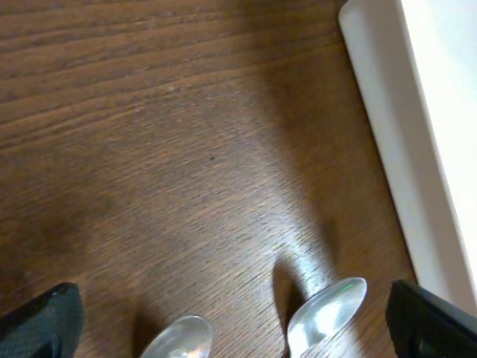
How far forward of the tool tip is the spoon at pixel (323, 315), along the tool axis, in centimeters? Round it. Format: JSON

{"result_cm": 3}

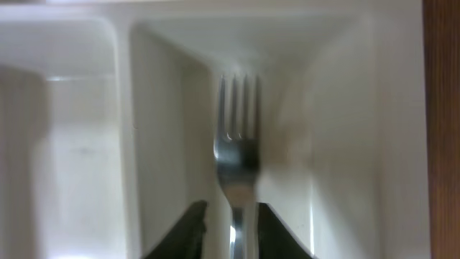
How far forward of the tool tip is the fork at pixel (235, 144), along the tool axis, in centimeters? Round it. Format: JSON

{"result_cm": 5}

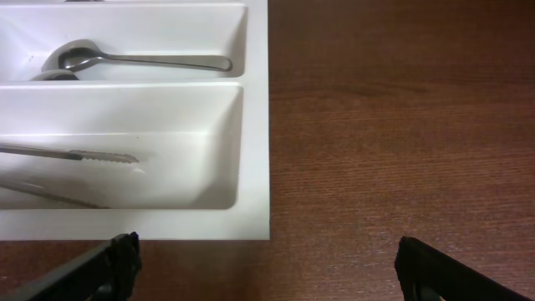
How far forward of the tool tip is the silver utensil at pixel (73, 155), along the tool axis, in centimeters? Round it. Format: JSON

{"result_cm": 13}

